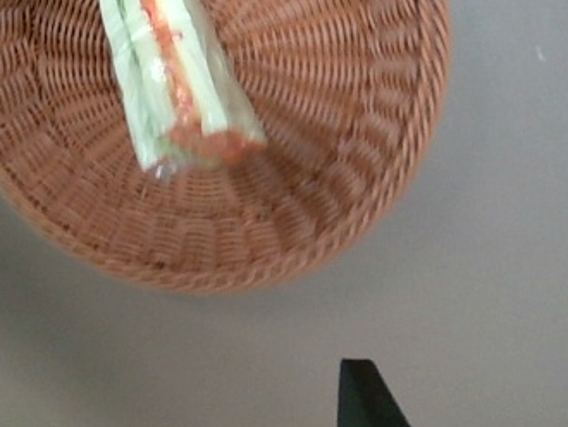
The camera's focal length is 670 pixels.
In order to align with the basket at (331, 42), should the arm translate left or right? Right.
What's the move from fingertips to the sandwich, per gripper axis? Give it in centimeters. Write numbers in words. Right zero centimetres, up seven centimetres, forward nineteen centimetres.
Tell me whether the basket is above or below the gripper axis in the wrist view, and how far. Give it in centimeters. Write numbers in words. Up eight centimetres.
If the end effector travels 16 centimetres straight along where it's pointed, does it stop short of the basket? Yes.
